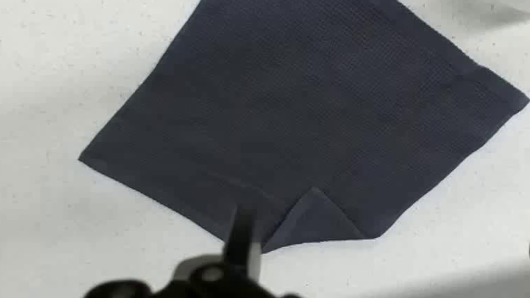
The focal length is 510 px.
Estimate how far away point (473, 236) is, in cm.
64.6
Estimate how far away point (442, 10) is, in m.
0.509
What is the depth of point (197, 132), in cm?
56.7
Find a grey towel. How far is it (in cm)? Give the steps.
Location: (310, 108)
Endpoints: (178, 34), (416, 200)
Size in the image = √((416 − 178)² + (200 − 34)²) = 290 px
Actual size ≈ 33.2 cm
Depth = focal length × actual size / size in the image = 510 × 33.2 / 290 = 58.4 cm
